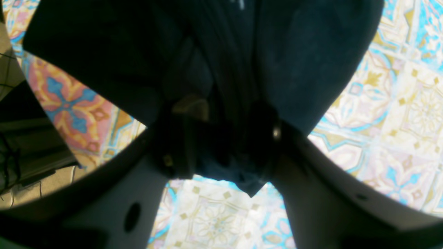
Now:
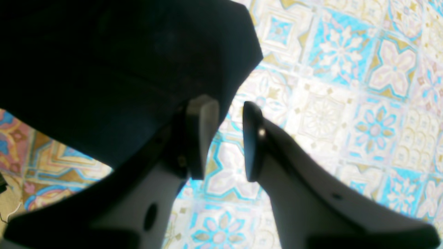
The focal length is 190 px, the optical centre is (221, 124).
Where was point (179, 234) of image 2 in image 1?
[251, 233]
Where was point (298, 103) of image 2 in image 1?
[403, 92]
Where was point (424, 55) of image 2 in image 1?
out of view
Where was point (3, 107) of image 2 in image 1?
[89, 83]
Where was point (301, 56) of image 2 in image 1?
[408, 36]
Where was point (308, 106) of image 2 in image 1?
[414, 96]
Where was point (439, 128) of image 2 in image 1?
out of view
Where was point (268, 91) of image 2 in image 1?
[367, 77]
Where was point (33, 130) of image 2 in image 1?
[116, 109]
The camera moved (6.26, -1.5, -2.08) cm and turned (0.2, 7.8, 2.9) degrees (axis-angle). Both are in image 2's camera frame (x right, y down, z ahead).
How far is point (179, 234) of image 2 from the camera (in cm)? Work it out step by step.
In image 1: (251, 233)
Lens distortion: small
Corrected for the turn = (251, 233) rotated by (-0.2, -7.8, -2.9) degrees = (230, 231)
Parallax in x = 230 − 179 = 51 px
Pixels from centre = 230 − 221 = 9 px
Depth = (focal length × move right − pixels from centre × move ahead) / parallax = (190 × 6.26 − 9 × (-2.08)) / 51 = (1189.4 − (-18.72)) / 51 = 1208.12 / 51 = 23.7 cm
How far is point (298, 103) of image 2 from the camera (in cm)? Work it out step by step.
In image 1: (403, 92)
Lens distortion: small
Corrected for the turn = (403, 92) rotated by (-0.2, -7.8, -2.9) degrees = (357, 89)
Parallax in x = 357 − 298 = 59 px
Pixels from centre = 357 − 221 = 136 px
Depth = (focal length × move right − pixels from centre × move ahead) / parallax = (190 × 6.26 − 136 × (-2.08)) / 59 = (1189.4 − (-282.88)) / 59 = 1472.28 / 59 = 25.0 cm
